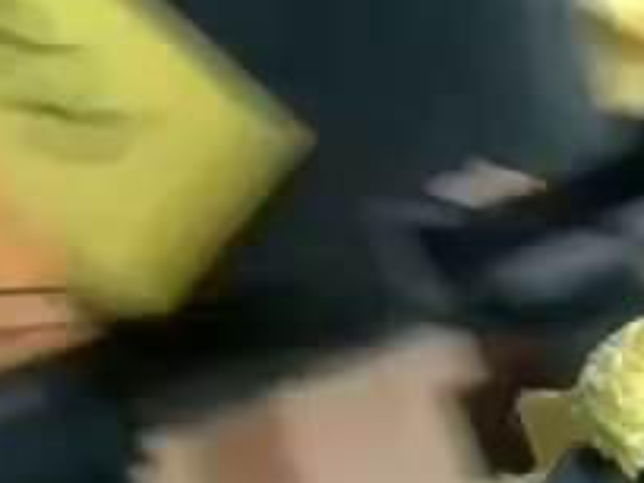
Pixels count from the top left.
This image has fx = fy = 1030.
- What's the extra depth of point (544, 241) beyond point (112, 456)? Measure in inches. Roughly is fine.
- 1 inch.
- What's the extra depth of point (298, 424) beyond point (20, 402)? Measure in inches. Roughly is fine.
- 11 inches.
- What's the extra depth of point (269, 481) beyond point (209, 361)? Measure in inches. Roughly is fine.
- 10 inches.
- What is the depth value of point (222, 481)? Measure in inches. Roughly is fine.
- 16 inches.
